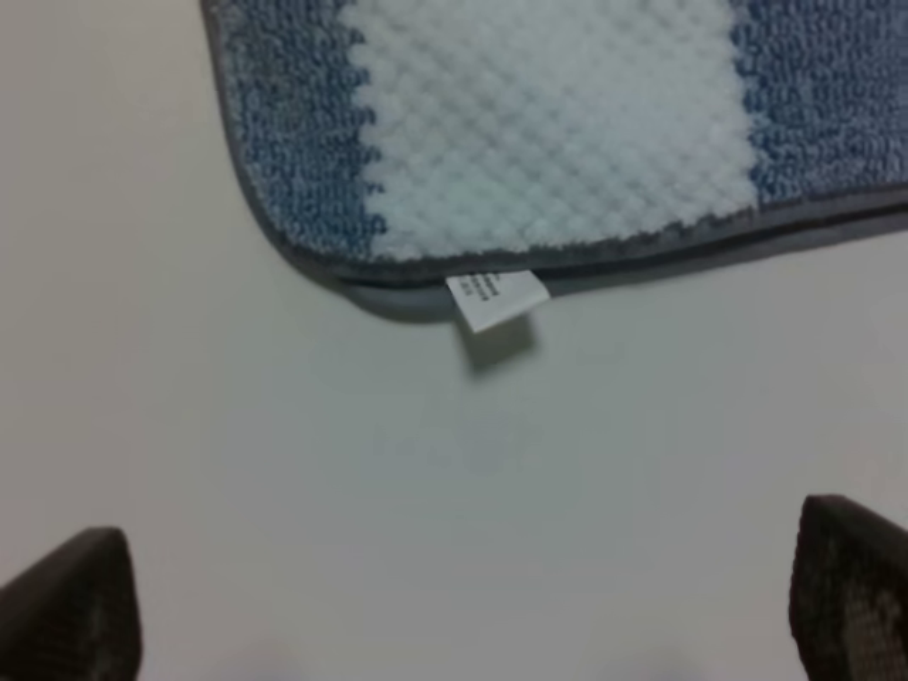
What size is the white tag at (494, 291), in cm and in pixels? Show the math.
True span ≈ 2.0 cm
Edges: (458, 307), (533, 275)
Span in pixels = √((533 − 458)² + (307 − 275)²) = 82 px
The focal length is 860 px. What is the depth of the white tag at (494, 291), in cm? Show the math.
Depth = focal length × true span / span in pixels = 860 × 2.0 / 82 = 21.0 cm
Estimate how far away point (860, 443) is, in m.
0.233
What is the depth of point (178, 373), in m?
0.213
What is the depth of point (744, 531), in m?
0.231
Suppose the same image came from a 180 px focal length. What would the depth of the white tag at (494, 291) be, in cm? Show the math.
Depth = focal length × true span / span in pixels = 180 × 2.0 / 82 = 4.4 cm
